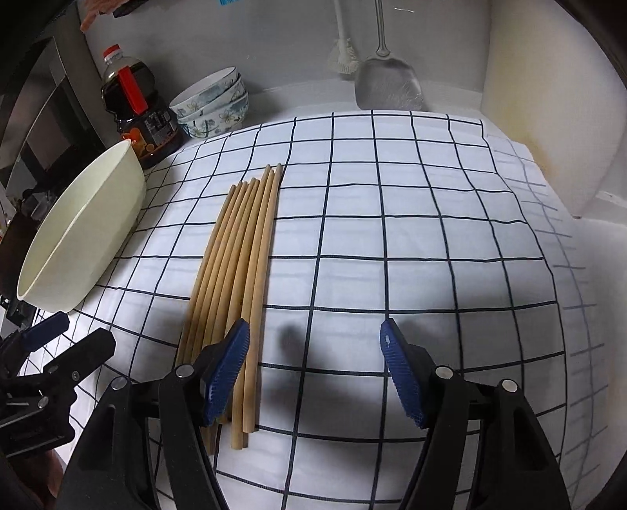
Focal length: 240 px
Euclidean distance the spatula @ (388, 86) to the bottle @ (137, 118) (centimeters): 37.8
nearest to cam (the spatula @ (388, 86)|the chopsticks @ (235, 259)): chopsticks
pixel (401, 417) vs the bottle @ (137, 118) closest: pixel (401, 417)
